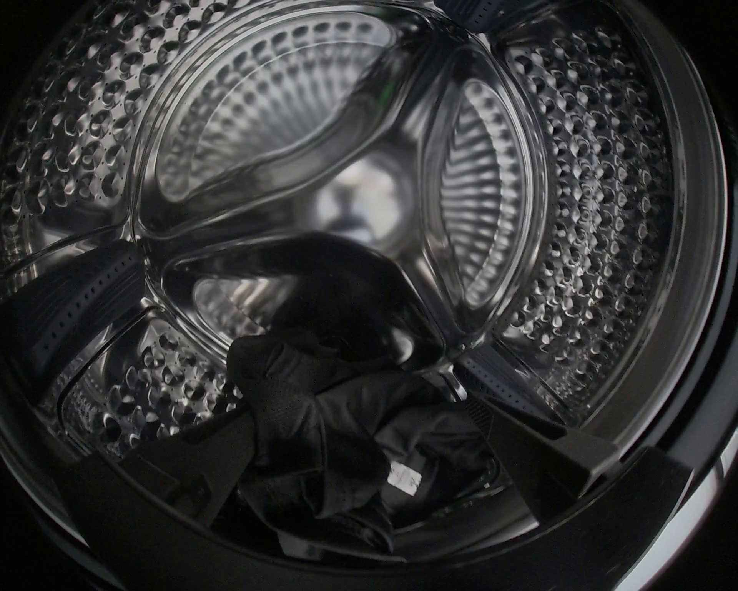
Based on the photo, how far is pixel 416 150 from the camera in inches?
5.88

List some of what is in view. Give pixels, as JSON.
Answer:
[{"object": "drum", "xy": [599, 191]}]

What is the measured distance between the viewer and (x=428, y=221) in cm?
19.0

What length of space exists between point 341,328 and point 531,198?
301 mm

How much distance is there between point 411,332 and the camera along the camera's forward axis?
25.2 centimetres

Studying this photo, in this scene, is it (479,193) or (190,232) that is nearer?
(190,232)

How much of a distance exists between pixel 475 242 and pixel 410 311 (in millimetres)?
119

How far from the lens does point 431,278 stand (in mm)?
216

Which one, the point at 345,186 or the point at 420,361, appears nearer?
the point at 345,186

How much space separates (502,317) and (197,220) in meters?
0.39

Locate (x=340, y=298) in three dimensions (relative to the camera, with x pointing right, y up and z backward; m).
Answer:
(-0.031, -0.004, -0.213)

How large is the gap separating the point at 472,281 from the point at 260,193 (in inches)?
10.34

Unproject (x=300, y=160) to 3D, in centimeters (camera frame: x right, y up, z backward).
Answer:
(-5.5, 10.8, -13.6)

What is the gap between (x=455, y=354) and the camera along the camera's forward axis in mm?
270

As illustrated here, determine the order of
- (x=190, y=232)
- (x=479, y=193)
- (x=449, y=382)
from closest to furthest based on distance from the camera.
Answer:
1. (x=190, y=232)
2. (x=479, y=193)
3. (x=449, y=382)

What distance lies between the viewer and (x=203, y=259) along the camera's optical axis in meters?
0.17

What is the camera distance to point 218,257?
16.9 cm

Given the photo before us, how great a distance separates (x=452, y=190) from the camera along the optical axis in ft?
0.60
